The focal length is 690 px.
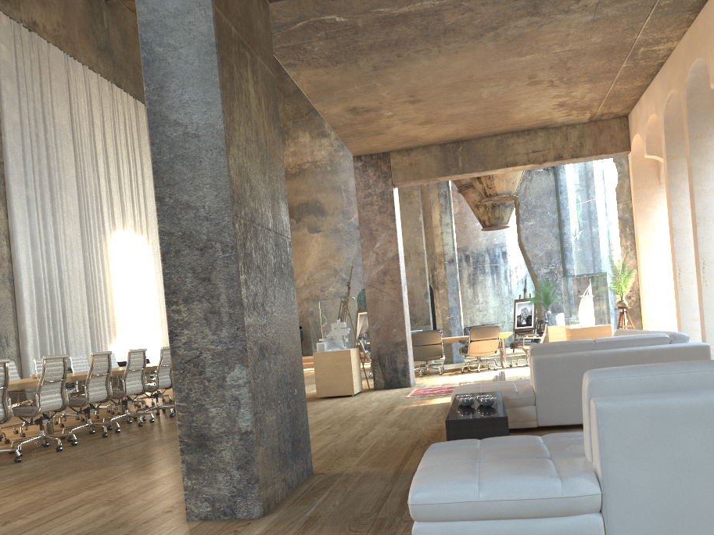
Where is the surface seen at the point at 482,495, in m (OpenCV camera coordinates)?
(0.45, 0.82, 2.43)

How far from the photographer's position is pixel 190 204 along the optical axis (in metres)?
3.77

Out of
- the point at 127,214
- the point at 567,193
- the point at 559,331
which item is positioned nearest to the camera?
the point at 559,331

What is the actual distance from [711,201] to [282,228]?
548 cm

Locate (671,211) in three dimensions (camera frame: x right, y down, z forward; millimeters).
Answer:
(3929, -681, 8829)

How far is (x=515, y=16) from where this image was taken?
700 centimetres

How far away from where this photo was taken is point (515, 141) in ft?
36.5

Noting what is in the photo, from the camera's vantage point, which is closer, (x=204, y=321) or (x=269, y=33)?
(x=204, y=321)

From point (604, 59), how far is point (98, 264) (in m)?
13.7

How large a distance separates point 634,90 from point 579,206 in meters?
47.5

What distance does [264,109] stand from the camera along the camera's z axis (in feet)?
14.9

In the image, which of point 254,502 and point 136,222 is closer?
point 254,502

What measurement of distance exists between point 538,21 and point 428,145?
426 centimetres

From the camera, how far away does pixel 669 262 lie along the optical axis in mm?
10604

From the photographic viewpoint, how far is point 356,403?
9.21 metres

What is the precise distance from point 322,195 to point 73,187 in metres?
10.1

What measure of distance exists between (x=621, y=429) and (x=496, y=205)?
707 inches

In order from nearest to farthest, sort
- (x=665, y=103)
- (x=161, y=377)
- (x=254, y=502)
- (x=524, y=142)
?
(x=254, y=502) < (x=665, y=103) < (x=161, y=377) < (x=524, y=142)

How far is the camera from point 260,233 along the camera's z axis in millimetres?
4131

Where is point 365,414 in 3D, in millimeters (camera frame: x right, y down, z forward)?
(101, 1707, 7839)

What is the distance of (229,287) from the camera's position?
3689 millimetres

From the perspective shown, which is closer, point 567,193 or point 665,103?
point 665,103

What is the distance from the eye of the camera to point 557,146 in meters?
11.0
